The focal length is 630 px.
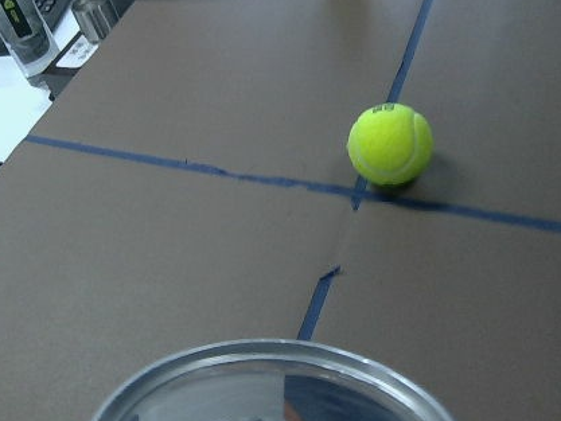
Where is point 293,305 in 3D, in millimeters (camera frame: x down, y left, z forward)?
(74, -10, 499)

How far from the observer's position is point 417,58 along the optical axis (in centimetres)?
66.3

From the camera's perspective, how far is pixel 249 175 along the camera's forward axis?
60.0 cm

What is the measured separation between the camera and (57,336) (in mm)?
521

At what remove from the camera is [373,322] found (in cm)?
47.8

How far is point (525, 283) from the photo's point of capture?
0.476 m

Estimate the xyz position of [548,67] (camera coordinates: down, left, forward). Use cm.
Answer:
(-13.7, -25.4, 61.6)

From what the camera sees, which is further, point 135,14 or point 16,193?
point 135,14

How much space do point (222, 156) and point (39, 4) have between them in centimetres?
64.8

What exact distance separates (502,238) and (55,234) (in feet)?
1.314

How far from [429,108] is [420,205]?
4.78 inches

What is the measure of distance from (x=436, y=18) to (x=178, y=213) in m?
0.363

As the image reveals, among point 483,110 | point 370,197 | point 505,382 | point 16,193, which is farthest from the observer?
point 16,193

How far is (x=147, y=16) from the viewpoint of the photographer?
0.829 metres

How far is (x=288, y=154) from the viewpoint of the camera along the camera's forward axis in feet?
1.997

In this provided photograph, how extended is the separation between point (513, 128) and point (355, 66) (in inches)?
7.07

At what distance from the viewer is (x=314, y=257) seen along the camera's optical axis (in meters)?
0.525

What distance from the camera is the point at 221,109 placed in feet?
2.207

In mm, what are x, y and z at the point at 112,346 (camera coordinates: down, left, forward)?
(110, 136, 504)

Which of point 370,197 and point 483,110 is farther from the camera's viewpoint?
point 483,110

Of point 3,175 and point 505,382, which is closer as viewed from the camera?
point 505,382

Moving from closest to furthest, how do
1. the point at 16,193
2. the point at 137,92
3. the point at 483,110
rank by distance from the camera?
the point at 483,110, the point at 16,193, the point at 137,92

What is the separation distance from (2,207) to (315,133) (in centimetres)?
33.5
